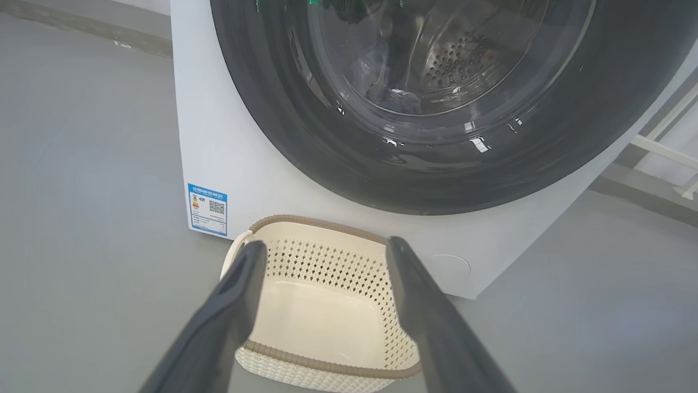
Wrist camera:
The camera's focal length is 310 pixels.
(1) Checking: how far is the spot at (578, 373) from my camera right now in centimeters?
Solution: about 56 cm
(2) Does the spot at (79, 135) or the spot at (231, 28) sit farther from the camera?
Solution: the spot at (79, 135)
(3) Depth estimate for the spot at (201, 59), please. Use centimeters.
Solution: about 34 cm
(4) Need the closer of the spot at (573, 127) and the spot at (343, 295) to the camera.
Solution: the spot at (573, 127)
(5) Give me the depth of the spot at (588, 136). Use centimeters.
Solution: about 34 cm
